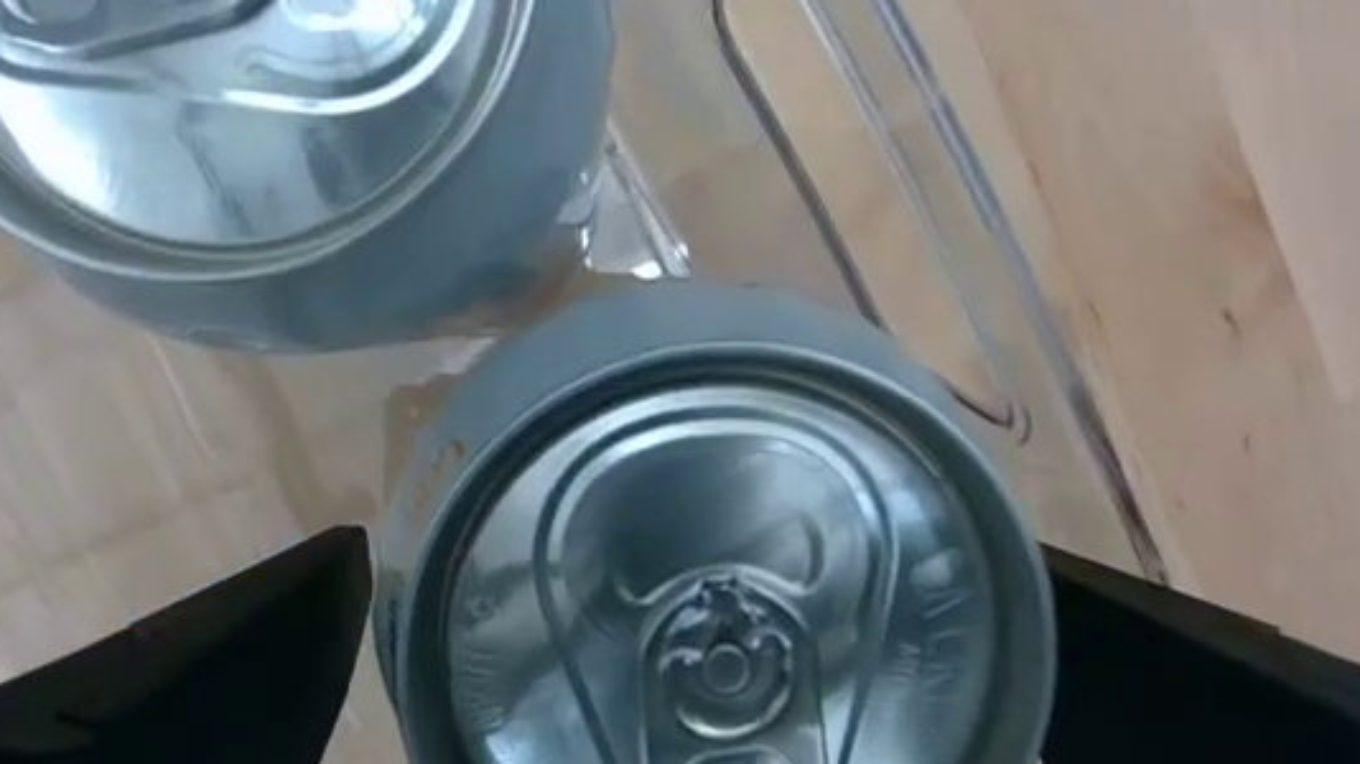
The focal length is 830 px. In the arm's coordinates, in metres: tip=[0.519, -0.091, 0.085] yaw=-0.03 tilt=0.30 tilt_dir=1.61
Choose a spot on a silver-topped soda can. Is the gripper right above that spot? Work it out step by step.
Silver-topped soda can: pixel (722, 617)
Where the gripper would land: (681, 551)
Offset right in the picture ≈ 0.001 m
Offset up in the picture ≈ 0.002 m
Picture right, in the arm's axes = (cos(yaw), sin(yaw)) = (cos(-0.03), sin(-0.03)) = (1.000, -0.030)
Picture up, in the arm's axes = (-sin(yaw), cos(yaw)) = (0.030, 1.000)
Move = offset right × picture right + offset up × picture up = 0.001 × (1.000, -0.030) + 0.002 × (0.030, 1.000) = (0.001, 0.002) m
Target = tip + move = (0.519, -0.091) + (0.001, 0.002) = (0.520, -0.089) m
Length of the move = √(0.001² + 0.002²) = 0.002 m
Lined up (within 0.02 m)? 0.002 < 0.02, so yes
